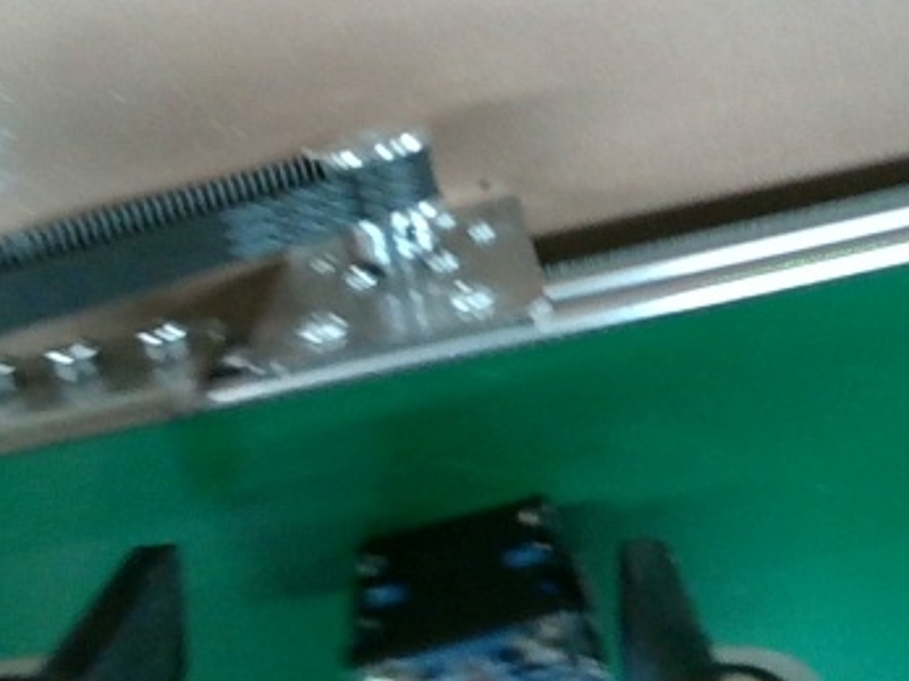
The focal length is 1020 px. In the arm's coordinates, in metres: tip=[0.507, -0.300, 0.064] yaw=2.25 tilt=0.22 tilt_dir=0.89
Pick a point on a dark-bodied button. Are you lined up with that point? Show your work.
Dark-bodied button: pixel (470, 650)
Where the gripper would land: (403, 586)
Error right in the picture ≈ 0.010 m
Error up in the picture ≈ 0.006 m (as if seen from straight overhead; perspective puts the point's pixel below the landing spot)
Picture right, in the arm's axes = (cos(yaw), sin(yaw)) = (cos(2.25), sin(2.25)) = (-0.628, 0.778)
Picture up, in the arm's axes = (-sin(yaw), cos(yaw)) = (-0.778, -0.628)
Move = error right × picture right + error up × picture up = 0.010 × (-0.628, 0.778) + 0.006 × (-0.778, -0.628) = (-0.011, 0.004) m
Target = tip + move = (0.507, -0.300) + (-0.011, 0.004) = (0.496, -0.296) m
Distance to move = √((-0.011)² + 0.004²) = 0.012 m
Lined up (within 0.02 m)? 0.012 < 0.02, so yes
